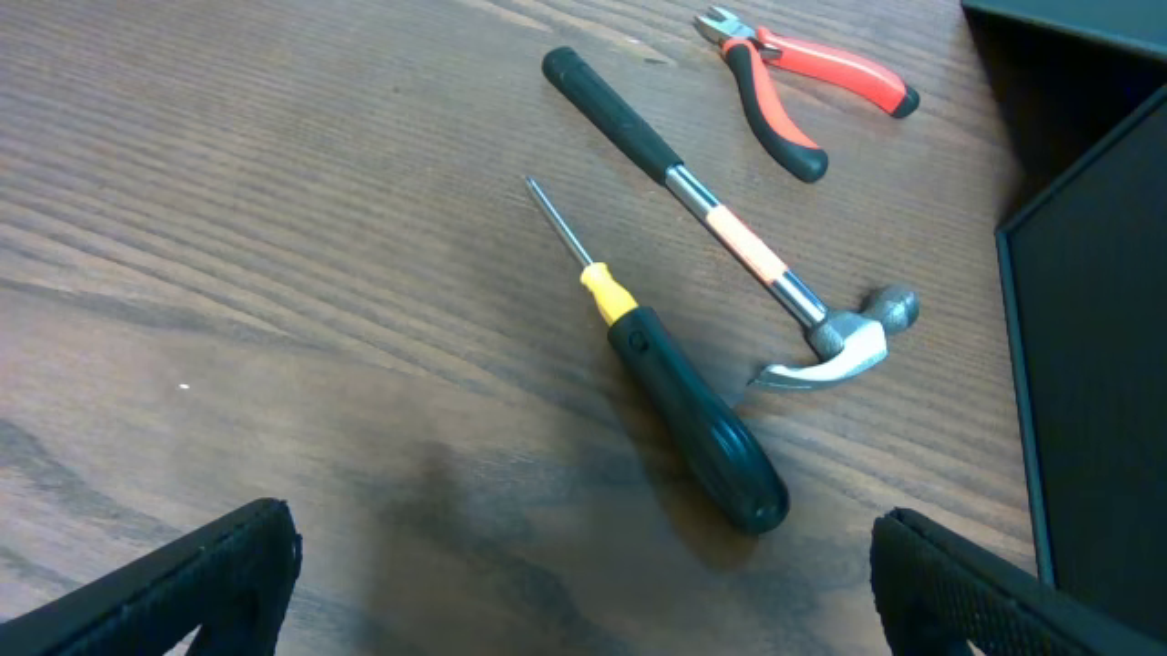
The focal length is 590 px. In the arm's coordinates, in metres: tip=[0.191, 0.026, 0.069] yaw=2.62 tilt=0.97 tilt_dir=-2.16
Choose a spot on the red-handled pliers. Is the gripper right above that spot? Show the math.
Red-handled pliers: pixel (752, 46)
Spot straight below the gripper: (554, 588)
Error right in the picture ≈ 0.081 m
Error up in the picture ≈ 0.228 m
Picture right, in the arm's axes = (cos(yaw), sin(yaw)) = (cos(2.62), sin(2.62)) = (-0.867, 0.498)
Picture up, in the arm's axes = (-sin(yaw), cos(yaw)) = (-0.498, -0.867)
Move = error right × picture right + error up × picture up = 0.081 × (-0.867, 0.498) + 0.228 × (-0.498, -0.867) = (-0.184, -0.157) m
New position = tip + move = (0.191, 0.026) + (-0.184, -0.157) = (0.007, -0.131) m
Distance to move = √((-0.184)² + (-0.157)²) = 0.242 m
Lined up (within 0.02 m)? 0.242 ≥ 0.02, so no
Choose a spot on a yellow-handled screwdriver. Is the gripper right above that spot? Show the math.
Yellow-handled screwdriver: pixel (722, 454)
Spot straight below the gripper: (554, 588)
Error right in the picture ≈ 0.046 m
Error up in the picture ≈ 0.034 m
Picture right, in the arm's axes = (cos(yaw), sin(yaw)) = (cos(2.62), sin(2.62)) = (-0.867, 0.498)
Picture up, in the arm's axes = (-sin(yaw), cos(yaw)) = (-0.498, -0.867)
Move = error right × picture right + error up × picture up = 0.046 × (-0.867, 0.498) + 0.034 × (-0.498, -0.867) = (-0.057, -0.007) m
New position = tip + move = (0.191, 0.026) + (-0.057, -0.007) = (0.134, 0.019) m
Distance to move = √((-0.057)² + (-0.007)²) = 0.057 m
Lined up (within 0.02 m)? 0.057 ≥ 0.02, so no
